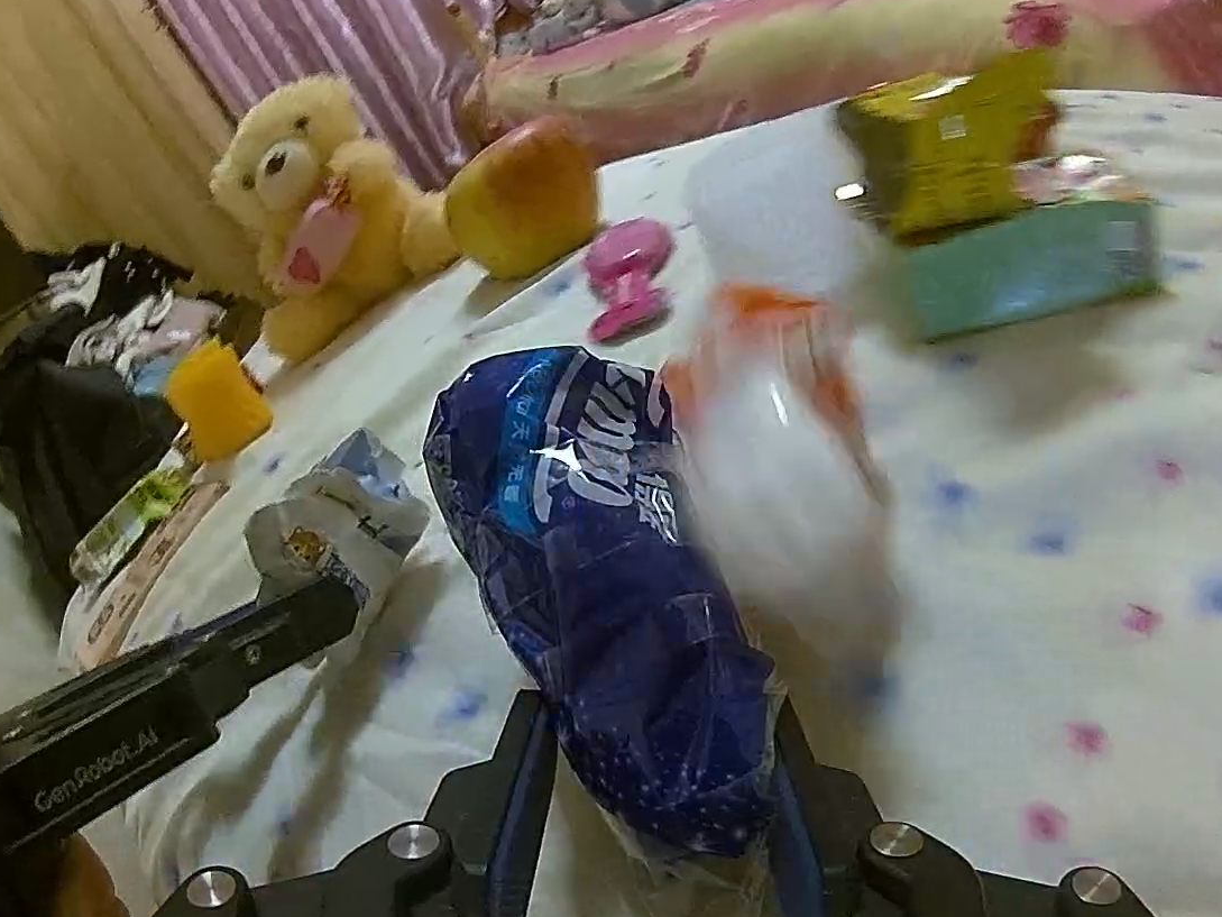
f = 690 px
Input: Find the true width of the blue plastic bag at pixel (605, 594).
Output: approximately 3.6 cm
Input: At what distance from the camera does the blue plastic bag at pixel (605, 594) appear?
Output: approximately 10.3 cm
